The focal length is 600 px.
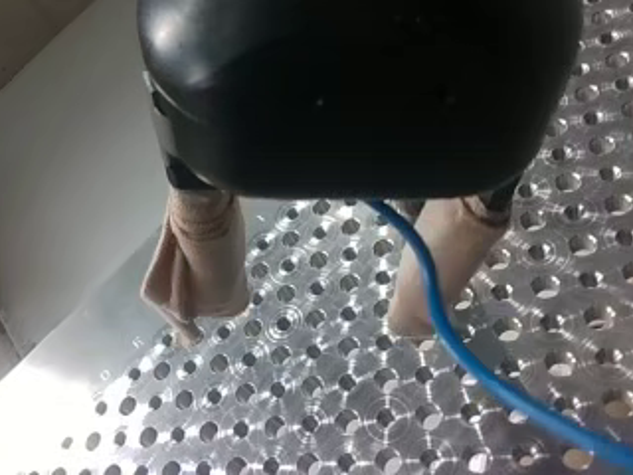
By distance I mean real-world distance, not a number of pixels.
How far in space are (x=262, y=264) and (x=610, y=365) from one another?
0.463ft

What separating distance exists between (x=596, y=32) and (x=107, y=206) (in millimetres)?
1380

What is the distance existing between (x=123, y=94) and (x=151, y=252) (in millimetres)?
1595

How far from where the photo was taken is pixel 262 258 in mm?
267

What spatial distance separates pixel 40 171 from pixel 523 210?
1715mm

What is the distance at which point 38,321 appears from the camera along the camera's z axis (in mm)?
1348

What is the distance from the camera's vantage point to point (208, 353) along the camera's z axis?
24.9 cm

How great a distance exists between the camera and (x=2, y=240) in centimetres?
157.5

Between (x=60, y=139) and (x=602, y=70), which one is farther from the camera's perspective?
(x=60, y=139)

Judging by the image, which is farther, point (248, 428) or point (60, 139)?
point (60, 139)

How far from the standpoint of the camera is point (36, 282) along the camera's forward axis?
56.23 inches

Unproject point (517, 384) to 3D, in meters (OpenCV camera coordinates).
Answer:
(0.064, 0.047, 0.194)

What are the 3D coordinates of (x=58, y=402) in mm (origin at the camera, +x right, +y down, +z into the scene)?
(-117, 75, 266)

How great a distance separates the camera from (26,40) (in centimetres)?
215.4

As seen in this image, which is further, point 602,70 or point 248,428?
point 602,70

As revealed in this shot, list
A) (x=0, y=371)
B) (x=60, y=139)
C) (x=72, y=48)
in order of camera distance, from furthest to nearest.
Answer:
(x=72, y=48) > (x=60, y=139) > (x=0, y=371)

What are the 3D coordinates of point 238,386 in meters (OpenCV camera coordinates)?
(-0.031, 0.059, 0.234)

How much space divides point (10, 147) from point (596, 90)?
1.93 meters

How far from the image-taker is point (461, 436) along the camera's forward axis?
191 mm

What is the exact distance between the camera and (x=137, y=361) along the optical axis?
0.26 m

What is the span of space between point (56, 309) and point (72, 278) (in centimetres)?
8.4

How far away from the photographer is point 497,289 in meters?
0.21

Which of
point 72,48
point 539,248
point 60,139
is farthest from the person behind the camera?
point 72,48
